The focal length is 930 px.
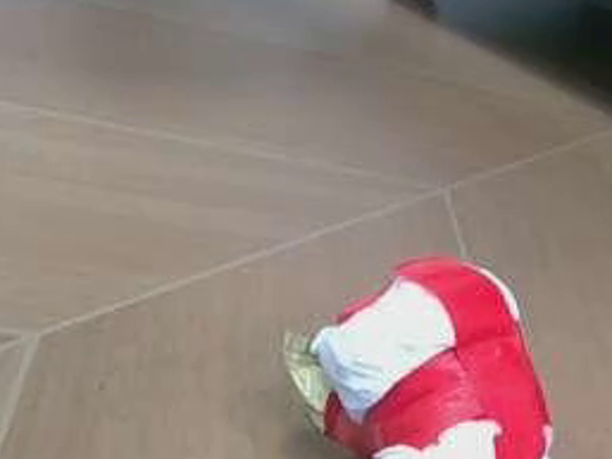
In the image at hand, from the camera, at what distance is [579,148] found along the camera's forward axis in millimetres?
481

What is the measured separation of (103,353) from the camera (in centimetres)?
26.5

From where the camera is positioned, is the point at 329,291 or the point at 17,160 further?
the point at 17,160

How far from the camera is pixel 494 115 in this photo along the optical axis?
495 millimetres

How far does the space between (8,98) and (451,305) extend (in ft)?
0.80

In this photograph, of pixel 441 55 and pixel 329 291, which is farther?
pixel 441 55

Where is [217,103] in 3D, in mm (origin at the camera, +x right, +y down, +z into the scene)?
(-38, -56, 429)

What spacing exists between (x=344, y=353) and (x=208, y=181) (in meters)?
0.17

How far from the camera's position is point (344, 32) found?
55.5 centimetres

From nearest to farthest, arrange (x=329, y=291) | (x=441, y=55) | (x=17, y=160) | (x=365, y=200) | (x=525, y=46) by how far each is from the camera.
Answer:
(x=329, y=291) → (x=17, y=160) → (x=365, y=200) → (x=441, y=55) → (x=525, y=46)

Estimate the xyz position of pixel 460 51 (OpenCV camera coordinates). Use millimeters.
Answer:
(97, -110, 576)

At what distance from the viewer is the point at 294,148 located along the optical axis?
0.40 meters

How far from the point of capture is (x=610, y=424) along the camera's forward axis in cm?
28.5

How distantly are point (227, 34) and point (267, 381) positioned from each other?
0.28m

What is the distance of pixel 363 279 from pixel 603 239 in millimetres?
132

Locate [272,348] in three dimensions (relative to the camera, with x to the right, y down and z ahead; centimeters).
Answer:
(-0.9, 3.6, 28.2)

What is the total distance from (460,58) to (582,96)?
3.04 inches

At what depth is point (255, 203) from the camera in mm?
357

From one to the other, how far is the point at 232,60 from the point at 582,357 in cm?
24.6

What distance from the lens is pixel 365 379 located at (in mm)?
204

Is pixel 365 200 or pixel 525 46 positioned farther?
pixel 525 46

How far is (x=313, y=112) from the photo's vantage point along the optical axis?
17.43 inches

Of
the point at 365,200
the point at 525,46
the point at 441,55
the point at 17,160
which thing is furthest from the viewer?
the point at 525,46
